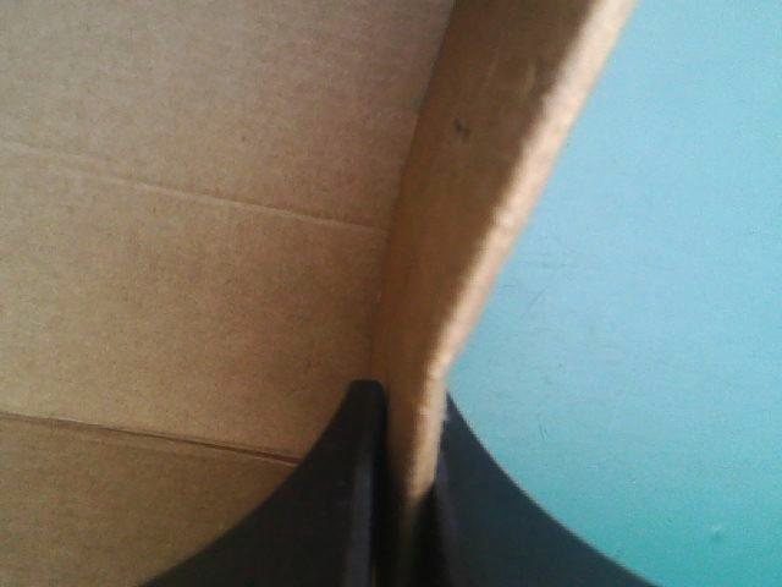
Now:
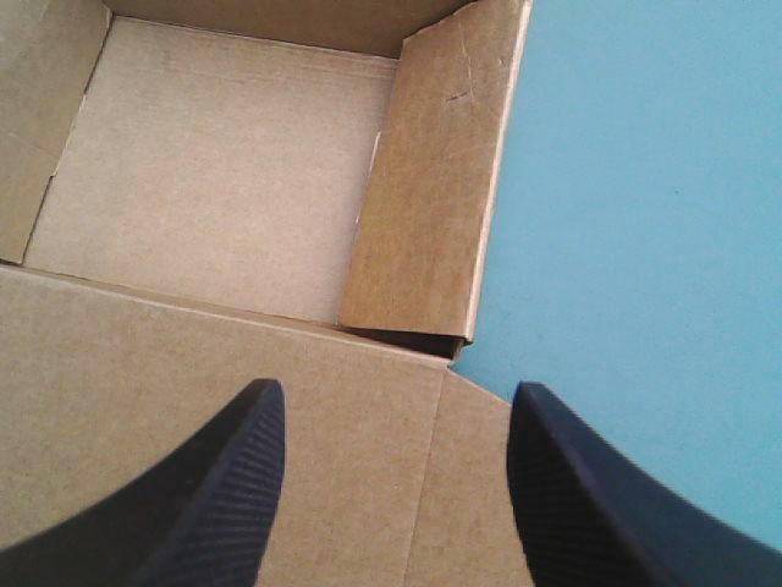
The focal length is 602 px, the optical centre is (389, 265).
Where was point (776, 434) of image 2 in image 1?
out of view
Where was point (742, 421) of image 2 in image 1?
out of view
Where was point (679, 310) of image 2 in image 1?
out of view
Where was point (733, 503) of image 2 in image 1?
out of view
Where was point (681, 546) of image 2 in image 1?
on the gripper
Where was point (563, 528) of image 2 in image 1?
on the gripper
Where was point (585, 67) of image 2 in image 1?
out of view
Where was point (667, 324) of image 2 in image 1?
out of view
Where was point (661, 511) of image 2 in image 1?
on the gripper
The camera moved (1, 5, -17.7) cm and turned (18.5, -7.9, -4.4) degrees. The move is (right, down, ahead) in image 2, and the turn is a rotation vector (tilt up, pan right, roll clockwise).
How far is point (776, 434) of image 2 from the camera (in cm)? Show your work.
Match in image 1: out of view, so can't triangulate
Depth by eye ≈ 33.0 cm
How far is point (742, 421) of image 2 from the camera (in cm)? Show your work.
Match in image 1: out of view, so can't triangulate
Depth by eye ≈ 33.2 cm
